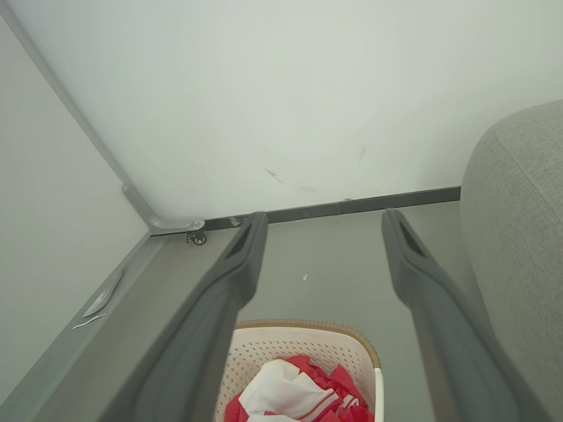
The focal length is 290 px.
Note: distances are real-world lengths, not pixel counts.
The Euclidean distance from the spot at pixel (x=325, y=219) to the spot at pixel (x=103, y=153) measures 70.2 centimetres.
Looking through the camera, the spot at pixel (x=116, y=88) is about 78.8 centimetres away.
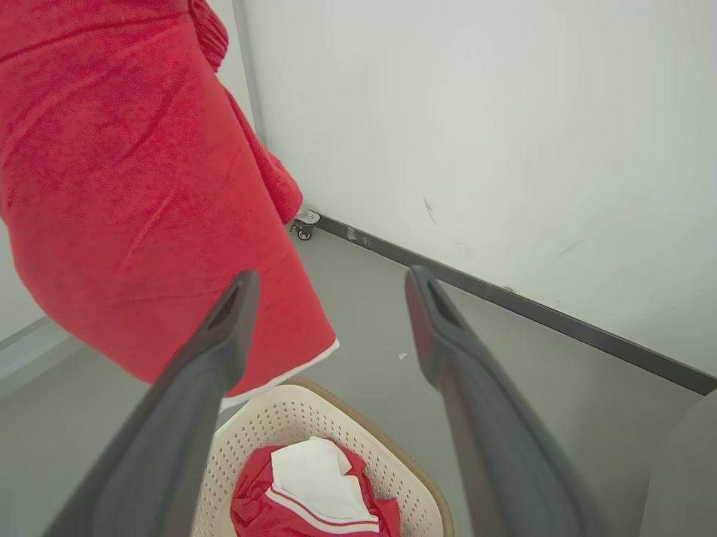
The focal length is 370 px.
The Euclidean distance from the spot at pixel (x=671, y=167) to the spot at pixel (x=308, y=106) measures 68.0 centimetres.
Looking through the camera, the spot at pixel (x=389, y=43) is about 67.1 centimetres away.
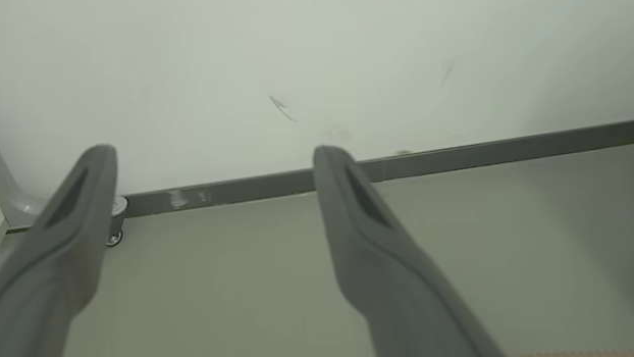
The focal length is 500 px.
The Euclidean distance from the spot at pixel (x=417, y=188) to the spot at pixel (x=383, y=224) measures 81.7 centimetres.
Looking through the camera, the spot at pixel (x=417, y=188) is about 89.7 centimetres away.
